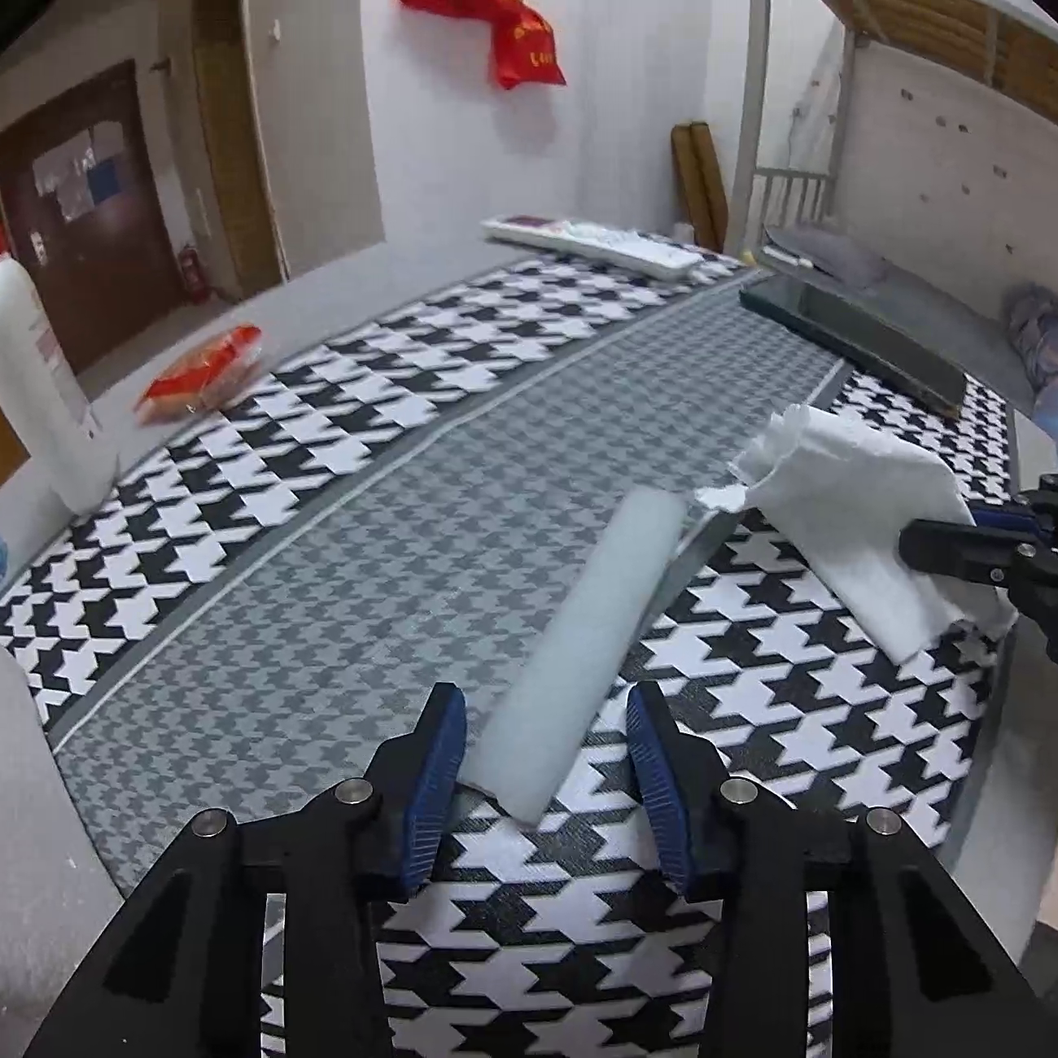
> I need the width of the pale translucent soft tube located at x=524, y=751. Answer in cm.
Around 2.2 cm, I'd say.
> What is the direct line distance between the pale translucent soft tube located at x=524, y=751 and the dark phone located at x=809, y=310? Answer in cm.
I'd say 31.6 cm.
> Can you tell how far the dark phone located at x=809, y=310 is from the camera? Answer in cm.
I'd say 26.5 cm.
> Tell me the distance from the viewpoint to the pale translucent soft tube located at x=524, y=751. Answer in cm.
Close to 11.3 cm.
